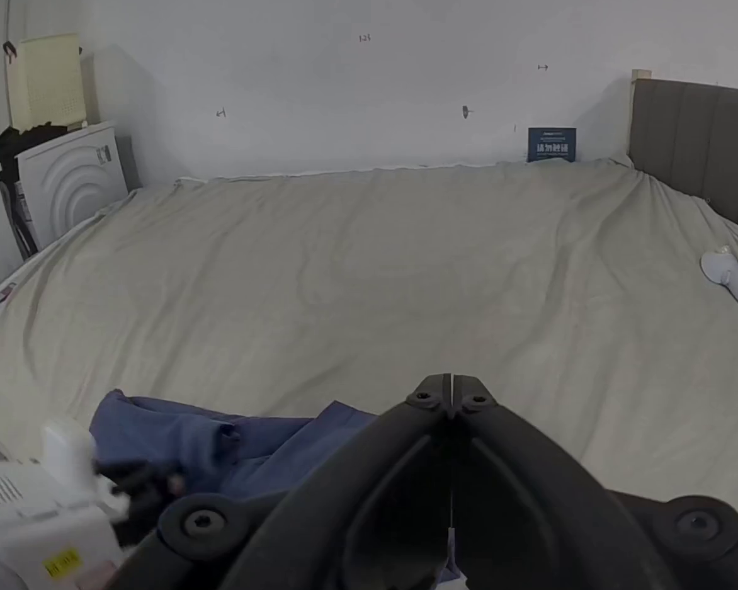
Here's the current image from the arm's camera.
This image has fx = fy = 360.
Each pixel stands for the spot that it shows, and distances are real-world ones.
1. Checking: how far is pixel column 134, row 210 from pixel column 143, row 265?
52.9 cm
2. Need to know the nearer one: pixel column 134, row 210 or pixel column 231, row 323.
Pixel column 231, row 323
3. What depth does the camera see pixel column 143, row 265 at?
72.2 cm
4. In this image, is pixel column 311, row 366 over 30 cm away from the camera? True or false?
True
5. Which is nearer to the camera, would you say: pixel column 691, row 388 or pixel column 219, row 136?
Pixel column 691, row 388
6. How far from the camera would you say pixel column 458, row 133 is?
111.5 cm
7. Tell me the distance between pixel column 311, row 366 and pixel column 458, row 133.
100.4 cm
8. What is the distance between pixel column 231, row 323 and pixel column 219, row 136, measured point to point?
114.5 cm
